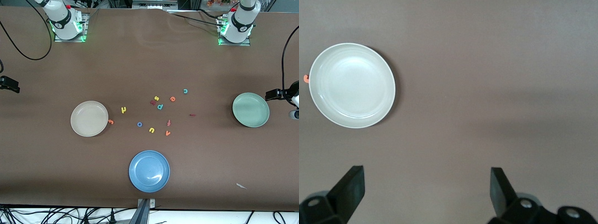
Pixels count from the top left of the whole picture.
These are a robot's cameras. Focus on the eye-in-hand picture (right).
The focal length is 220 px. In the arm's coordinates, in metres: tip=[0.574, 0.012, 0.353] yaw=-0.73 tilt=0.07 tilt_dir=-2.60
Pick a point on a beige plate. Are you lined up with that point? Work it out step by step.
Beige plate: at (352, 85)
Where the gripper would land: (440, 91)
Error right in the image ~ -0.209 m
Error up in the image ~ 0.019 m
Image right, in the arm's axes = (cos(yaw), sin(yaw)) = (cos(-0.73), sin(-0.73)) = (0.745, -0.667)
Image up, in the arm's axes = (-sin(yaw), cos(yaw)) = (0.667, 0.745)
Move = error right * image right + error up * image up = -0.209 * (0.745, -0.667) + 0.019 * (0.667, 0.745) = (-0.143, 0.154) m
Goal = tip + move = (0.574, 0.012) + (-0.143, 0.154) = (0.431, 0.166) m
Distance to move = sqrt((-0.143)**2 + 0.154**2) = 0.210 m
Lined up (within 0.02 m)? 0.210 >= 0.02, so no
